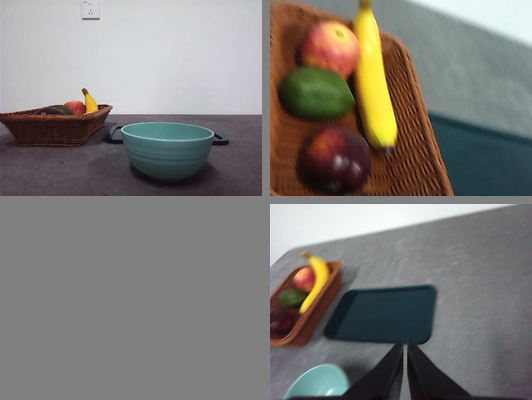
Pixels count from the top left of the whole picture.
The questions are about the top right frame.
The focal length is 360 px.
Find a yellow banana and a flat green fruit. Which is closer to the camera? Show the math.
Yellow banana: pixel (373, 75), depth ~ 42.9 cm
Flat green fruit: pixel (317, 94), depth ~ 36.7 cm
Depths: 36.7 < 42.9
Answer: flat green fruit
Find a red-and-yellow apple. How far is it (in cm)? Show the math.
Pixel: (330, 47)
Edges: (305, 38), (358, 56)
Size in the image = sqrt((358 - 305)**2 + (56 - 38)**2) = 56 px
True size ~ 6.3 cm
Distance = focal length * true size / size in the image = 360 * 6.3 / 56 = 40.5 cm
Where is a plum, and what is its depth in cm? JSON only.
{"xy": [336, 159], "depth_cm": 31.6}
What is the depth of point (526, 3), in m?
0.822
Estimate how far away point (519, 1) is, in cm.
81.6
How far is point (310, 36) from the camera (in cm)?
41.2
